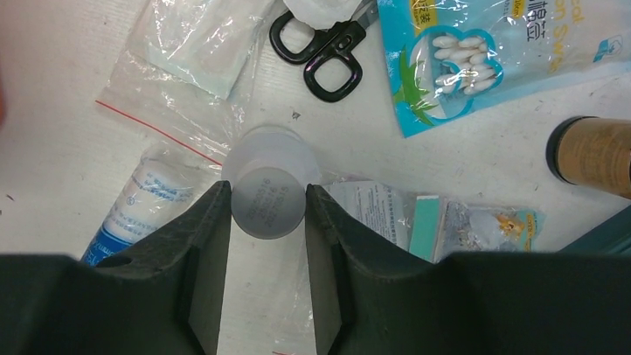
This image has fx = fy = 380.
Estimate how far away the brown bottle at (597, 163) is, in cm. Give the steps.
Real size ≈ 4.0 cm
Endpoints: (595, 188), (603, 118)
Size in the image = √((603 − 595)² + (188 − 118)²) = 70 px
Distance from the camera = focal length × real size ÷ size in the image = 380 × 4.0 ÷ 70 = 21.7 cm
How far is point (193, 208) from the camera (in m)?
0.112
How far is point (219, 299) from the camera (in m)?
0.118
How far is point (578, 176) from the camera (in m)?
0.223
